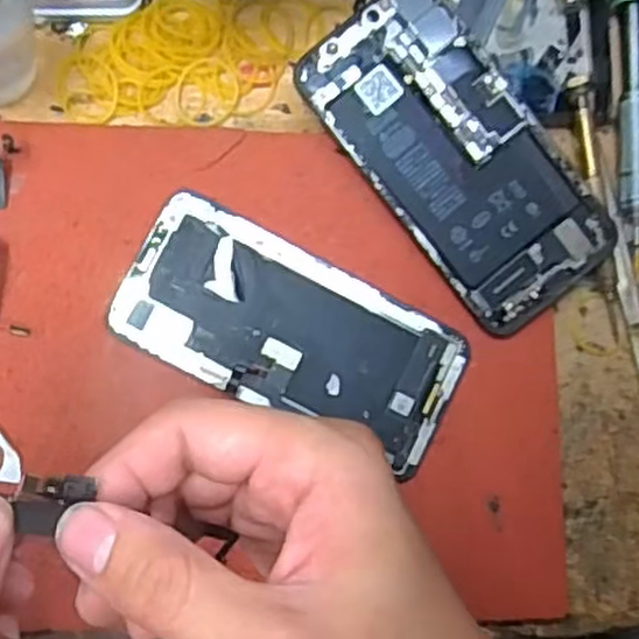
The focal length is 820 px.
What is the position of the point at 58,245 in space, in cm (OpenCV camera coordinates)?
(-10.6, -2.9, 32.8)

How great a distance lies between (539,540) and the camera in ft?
1.12

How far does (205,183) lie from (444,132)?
0.330ft

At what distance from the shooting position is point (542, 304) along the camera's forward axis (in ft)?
1.16

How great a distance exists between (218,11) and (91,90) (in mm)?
65

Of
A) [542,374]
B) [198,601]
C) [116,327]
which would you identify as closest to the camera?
[198,601]

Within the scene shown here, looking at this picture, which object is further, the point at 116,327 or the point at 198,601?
the point at 116,327

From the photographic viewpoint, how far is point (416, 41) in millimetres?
351

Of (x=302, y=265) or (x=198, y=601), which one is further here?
(x=302, y=265)

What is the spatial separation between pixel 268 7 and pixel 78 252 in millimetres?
135

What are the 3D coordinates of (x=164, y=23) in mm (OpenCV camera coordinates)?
(-66, -122, 354)

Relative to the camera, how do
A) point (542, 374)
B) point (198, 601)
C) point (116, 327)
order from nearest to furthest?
1. point (198, 601)
2. point (116, 327)
3. point (542, 374)

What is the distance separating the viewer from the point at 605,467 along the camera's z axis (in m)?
0.36

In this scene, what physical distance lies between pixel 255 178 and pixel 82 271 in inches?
3.21

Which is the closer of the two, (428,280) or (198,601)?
(198,601)

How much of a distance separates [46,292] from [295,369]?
105 millimetres

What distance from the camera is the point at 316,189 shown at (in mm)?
354

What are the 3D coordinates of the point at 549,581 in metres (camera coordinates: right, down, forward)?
(0.095, 0.110, 0.340)

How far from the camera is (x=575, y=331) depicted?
1.213 ft

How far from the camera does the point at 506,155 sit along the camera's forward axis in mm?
356

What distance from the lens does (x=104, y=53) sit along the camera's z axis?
0.35 meters

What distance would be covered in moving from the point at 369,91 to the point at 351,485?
19.8cm

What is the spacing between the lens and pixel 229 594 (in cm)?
18.7
